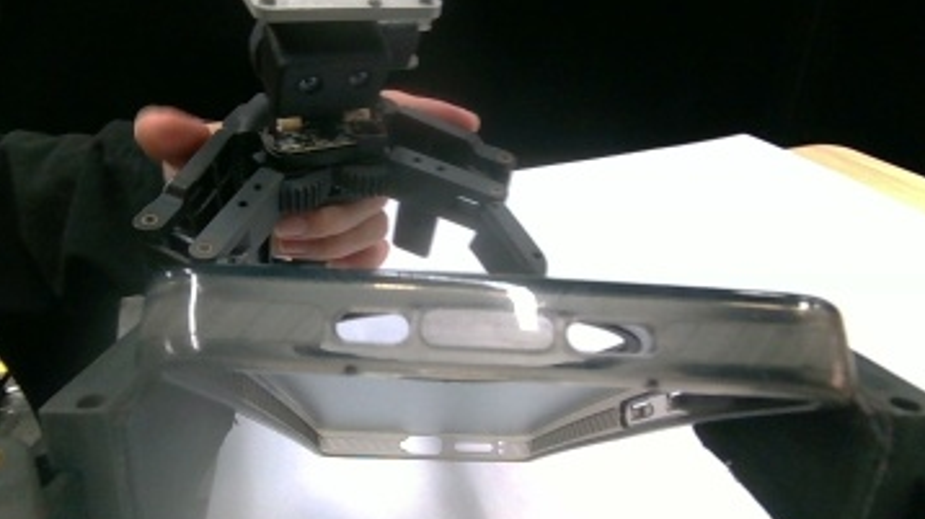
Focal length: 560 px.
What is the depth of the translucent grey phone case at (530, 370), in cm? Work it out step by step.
Real size ≈ 7.5 cm
Endpoints: (139, 353), (852, 384)
Size in the image = √((852 − 139)² + (384 − 353)²) = 714 px
Depth = focal length × real size ÷ size in the image = 560 × 7.5 ÷ 714 = 5.9 cm
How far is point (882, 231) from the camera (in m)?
0.40
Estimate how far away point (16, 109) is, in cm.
107.5
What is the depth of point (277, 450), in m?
0.29
